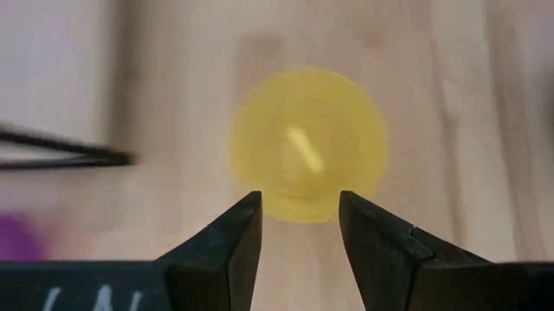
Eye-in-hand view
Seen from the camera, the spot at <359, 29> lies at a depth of 25.7 centimeters.
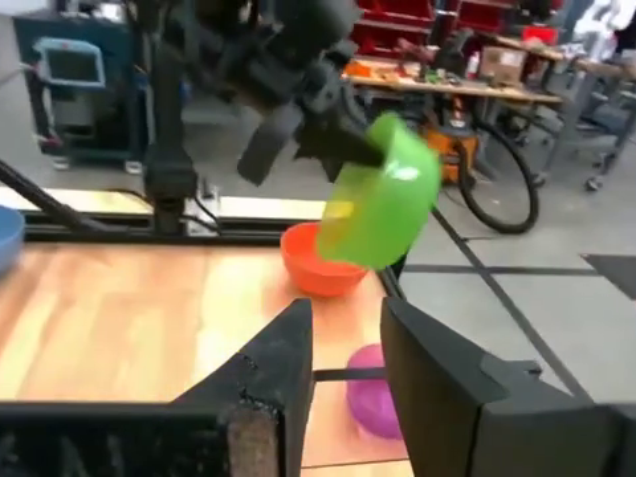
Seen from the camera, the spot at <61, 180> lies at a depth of 240.7 centimeters.
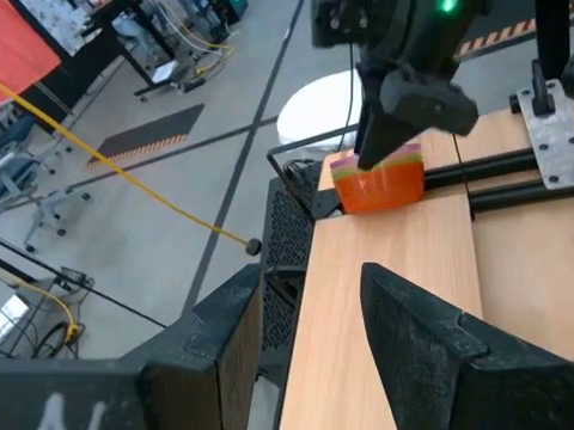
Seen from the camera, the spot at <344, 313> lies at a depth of 43.0 centimeters.
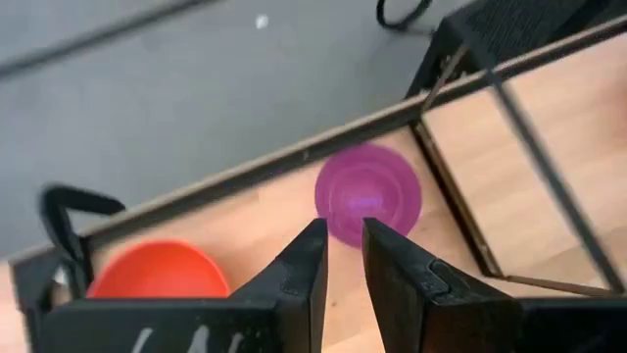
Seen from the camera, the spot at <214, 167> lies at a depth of 128.0 centimeters.
